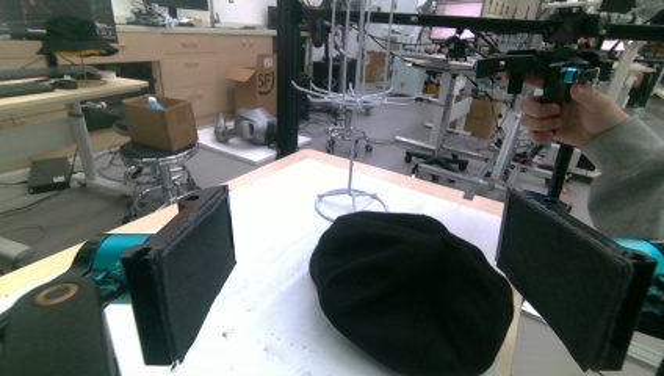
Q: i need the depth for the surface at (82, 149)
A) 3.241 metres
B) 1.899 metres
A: B
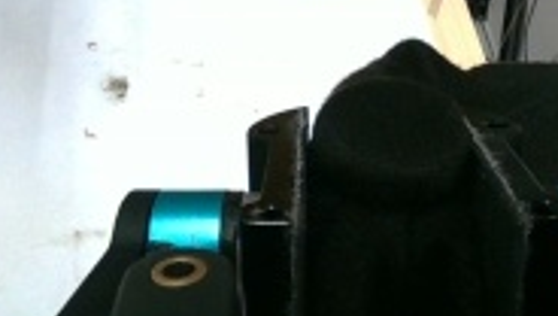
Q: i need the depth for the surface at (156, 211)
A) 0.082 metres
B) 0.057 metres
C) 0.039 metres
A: A
